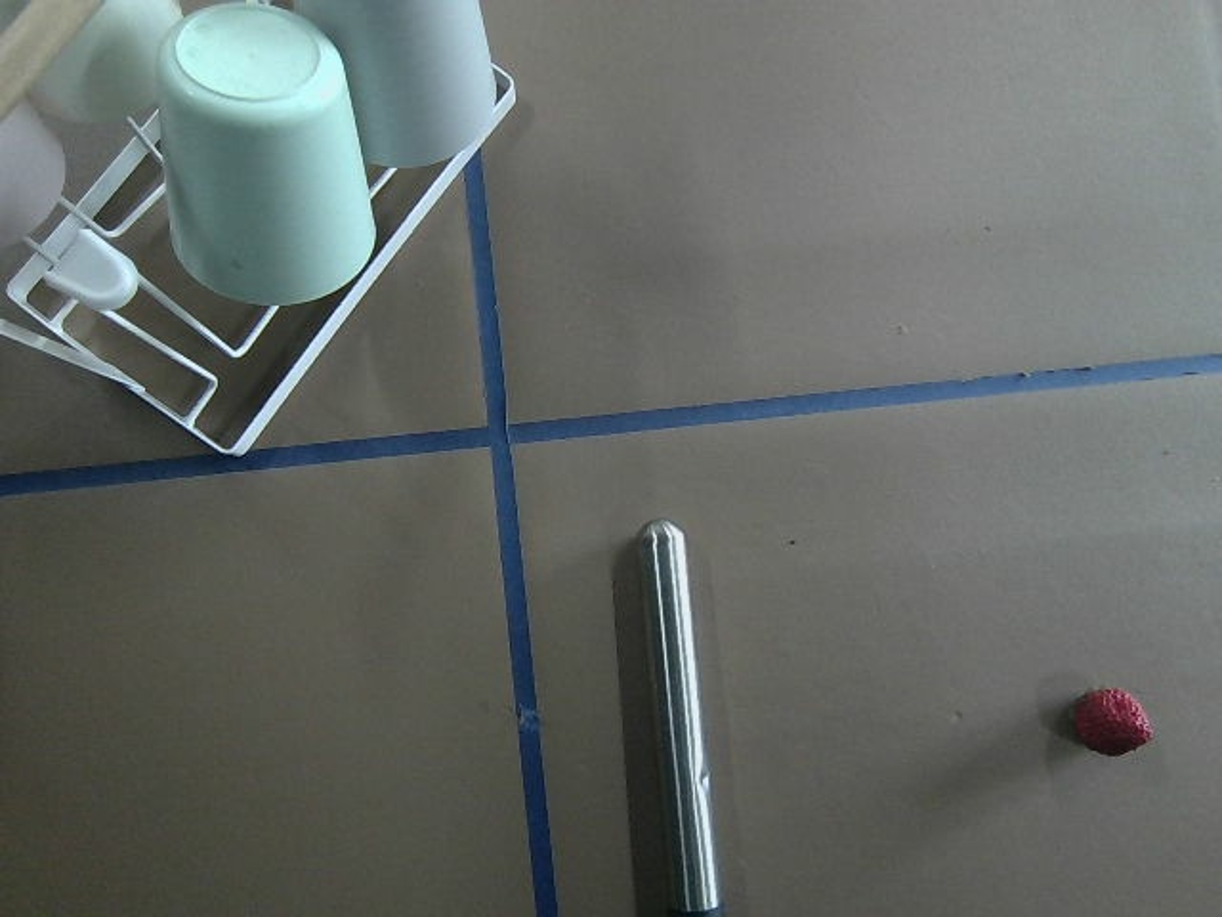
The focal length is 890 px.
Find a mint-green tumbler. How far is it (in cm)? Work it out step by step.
Location: (264, 170)
Endpoints: (167, 169), (358, 136)
Apparent size = √((358 - 167)² + (169 - 136)²) = 194 px
True size ≈ 6.5 cm
Distance = focal length · true size / apparent size = 890 · 6.5 / 194 = 29.8 cm
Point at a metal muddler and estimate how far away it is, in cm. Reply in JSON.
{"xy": [663, 545], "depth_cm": 41.1}
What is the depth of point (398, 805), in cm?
40.7
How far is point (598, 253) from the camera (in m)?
0.440
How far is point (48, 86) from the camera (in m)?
0.341
